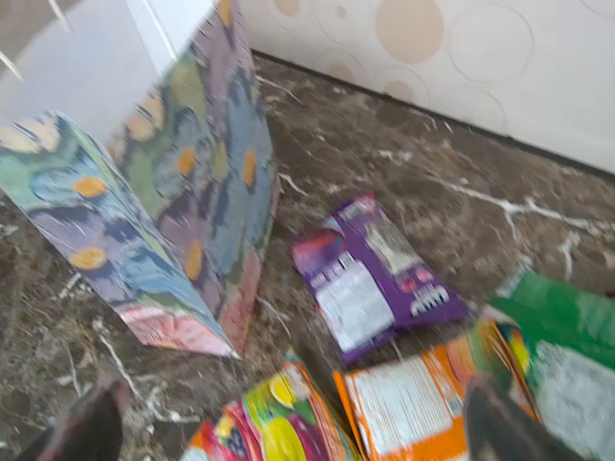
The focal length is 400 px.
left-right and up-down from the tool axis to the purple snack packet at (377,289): Right 8.5 cm; down 17.6 cm
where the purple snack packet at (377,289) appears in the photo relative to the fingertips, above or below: Above
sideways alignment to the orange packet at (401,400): Right 9.0 cm
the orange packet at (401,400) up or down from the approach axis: Down
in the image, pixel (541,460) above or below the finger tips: Below
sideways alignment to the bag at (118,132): Left 8.7 cm
